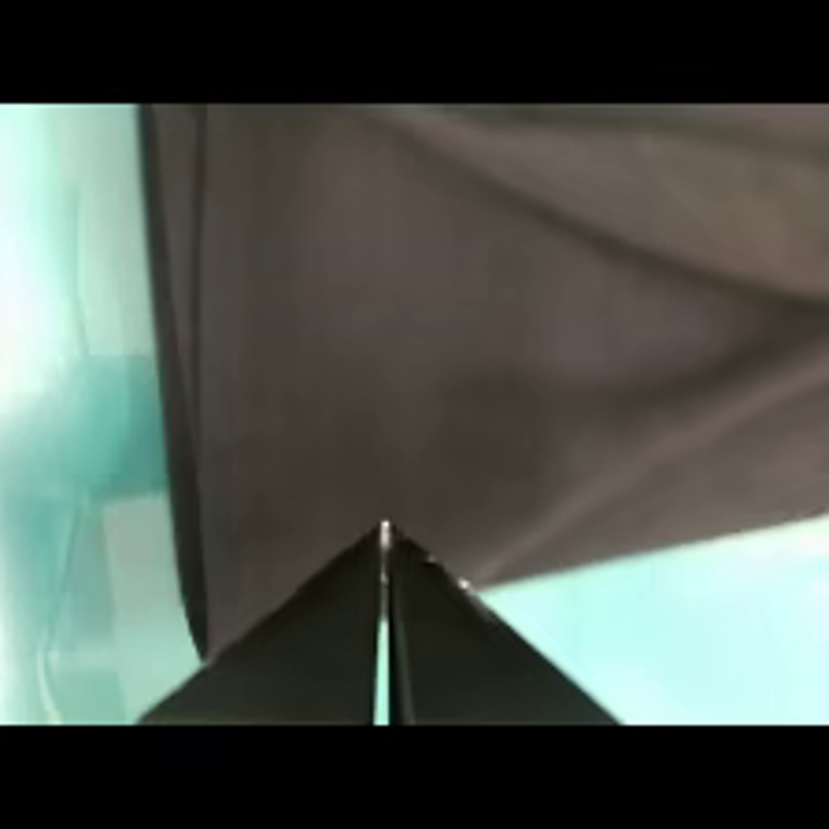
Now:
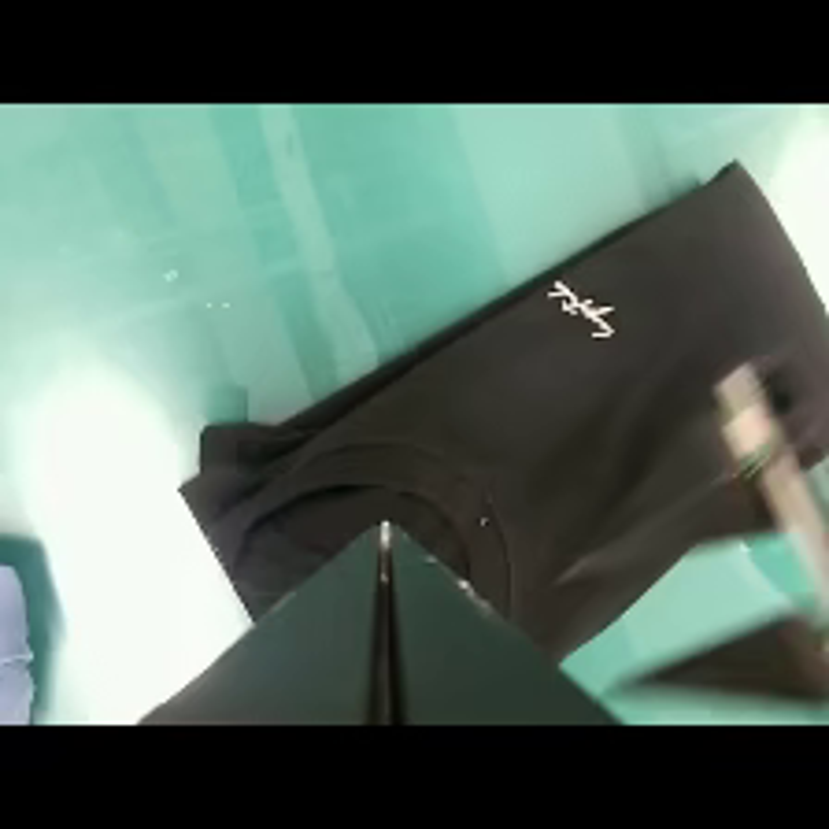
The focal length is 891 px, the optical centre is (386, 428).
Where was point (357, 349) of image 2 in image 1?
out of view
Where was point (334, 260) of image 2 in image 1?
out of view
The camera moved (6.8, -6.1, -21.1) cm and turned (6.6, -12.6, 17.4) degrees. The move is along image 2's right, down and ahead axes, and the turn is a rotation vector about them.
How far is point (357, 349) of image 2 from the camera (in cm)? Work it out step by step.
Match in image 1: out of view, so can't triangulate
Depth ≈ 42.2 cm
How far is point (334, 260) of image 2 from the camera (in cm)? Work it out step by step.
Match in image 1: out of view, so can't triangulate
Depth ≈ 41.8 cm
